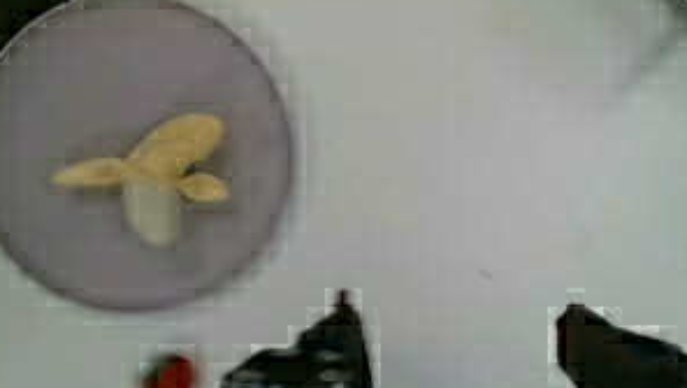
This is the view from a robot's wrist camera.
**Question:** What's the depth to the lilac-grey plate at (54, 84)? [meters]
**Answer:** The depth is 0.527 meters.

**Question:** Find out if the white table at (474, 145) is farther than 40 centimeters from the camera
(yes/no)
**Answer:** Yes.

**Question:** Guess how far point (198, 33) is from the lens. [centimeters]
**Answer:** It's about 54.0 centimeters away.

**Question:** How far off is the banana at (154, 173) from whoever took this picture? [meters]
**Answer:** The depth is 0.523 meters.

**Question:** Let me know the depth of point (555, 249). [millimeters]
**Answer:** Close to 556 millimeters.

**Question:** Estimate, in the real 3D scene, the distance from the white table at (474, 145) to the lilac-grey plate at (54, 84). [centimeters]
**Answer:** It's about 31.9 centimeters.

